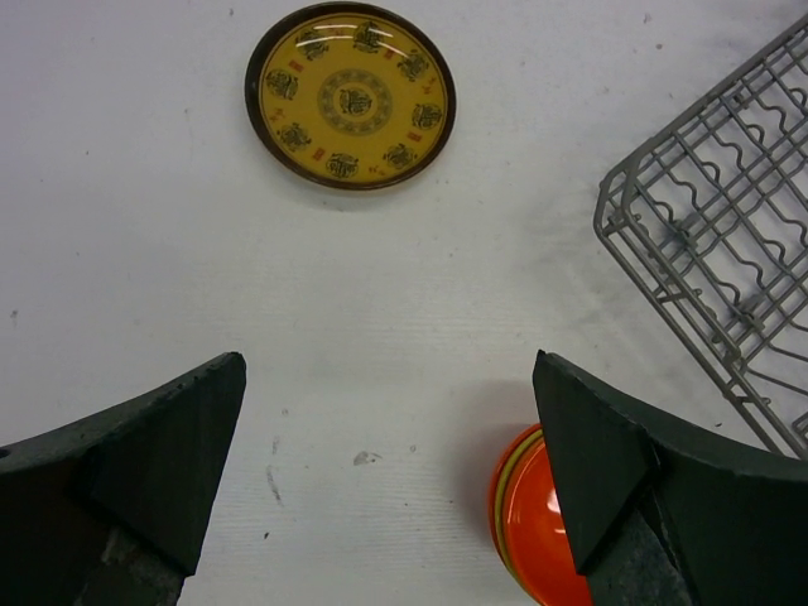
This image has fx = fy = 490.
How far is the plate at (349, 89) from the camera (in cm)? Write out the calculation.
Actual size ≈ 15.1 cm
Edges: (245, 95), (455, 95)
Apparent size = 455 - 245 = 210 px
Distance from the camera = focal length * actual size / apparent size = 490 * 15.1 / 210 = 35.2 cm
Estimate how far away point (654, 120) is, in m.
0.414
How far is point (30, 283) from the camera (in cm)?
33.2
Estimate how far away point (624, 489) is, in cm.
8.8
